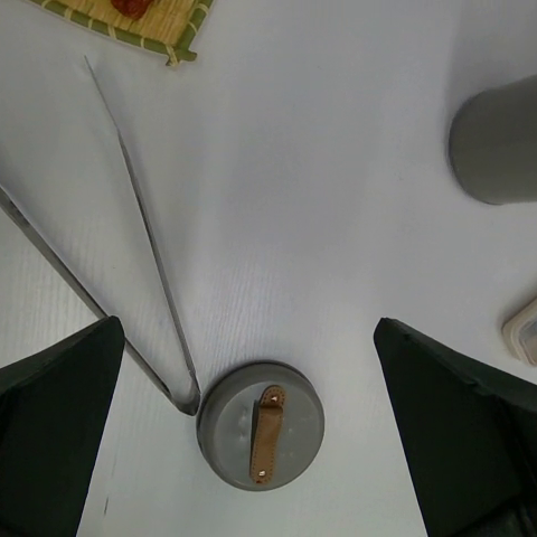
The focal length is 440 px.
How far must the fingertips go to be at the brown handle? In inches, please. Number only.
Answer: 8.5
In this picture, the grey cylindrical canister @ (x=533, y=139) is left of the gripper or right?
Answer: right
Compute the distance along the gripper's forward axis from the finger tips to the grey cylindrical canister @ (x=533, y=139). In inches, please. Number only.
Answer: 7.4
